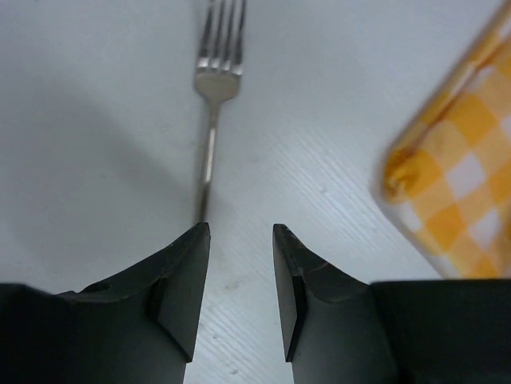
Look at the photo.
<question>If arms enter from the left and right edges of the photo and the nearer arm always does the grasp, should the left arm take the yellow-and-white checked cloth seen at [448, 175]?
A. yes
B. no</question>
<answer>B</answer>
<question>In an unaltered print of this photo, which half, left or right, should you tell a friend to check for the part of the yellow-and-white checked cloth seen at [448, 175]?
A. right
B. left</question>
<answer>A</answer>
